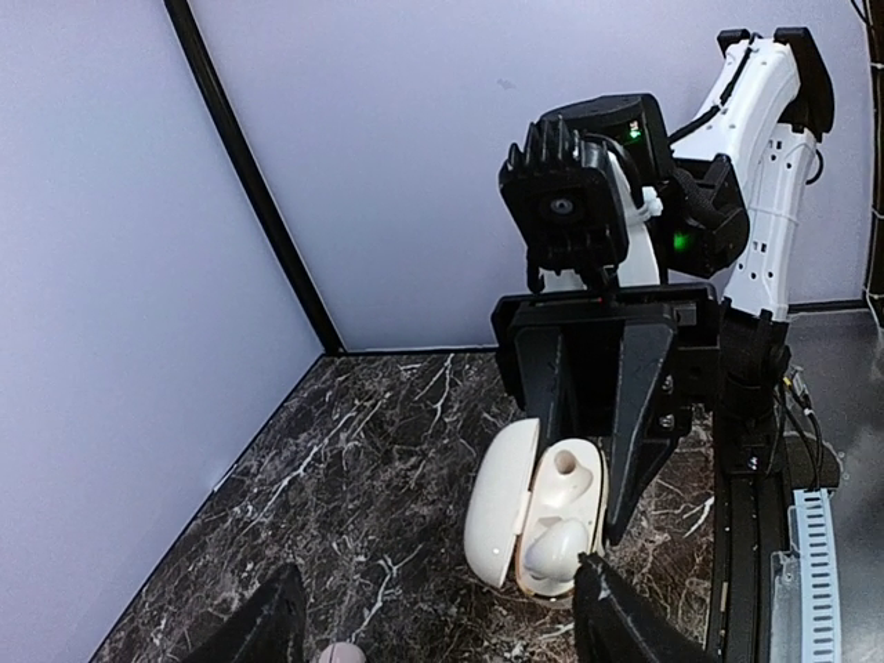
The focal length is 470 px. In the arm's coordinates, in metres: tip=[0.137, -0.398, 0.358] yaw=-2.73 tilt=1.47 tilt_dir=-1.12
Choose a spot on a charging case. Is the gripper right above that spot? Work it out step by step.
Charging case: at (539, 517)
Where the gripper would land: below the picture
Gap right in the picture ≈ 0.022 m
Gap up in the picture ≈ 0.033 m
Picture right, in the arm's axes = (cos(yaw), sin(yaw)) = (cos(-2.73), sin(-2.73)) = (-0.916, -0.400)
Picture up, in the arm's axes = (-sin(yaw), cos(yaw)) = (0.400, -0.916)
Move = gap right · picture right + gap up · picture up = 0.022 · (-0.916, -0.400) + 0.033 · (0.400, -0.916) = (-0.007, -0.039) m
Target = tip + move = (0.137, -0.398) + (-0.007, -0.039) = (0.130, -0.437) m
Length of the move = √((-0.007)² + (-0.039)²) = 0.040 m
Lined up (within 0.02 m)? 0.040 ≥ 0.02, so no
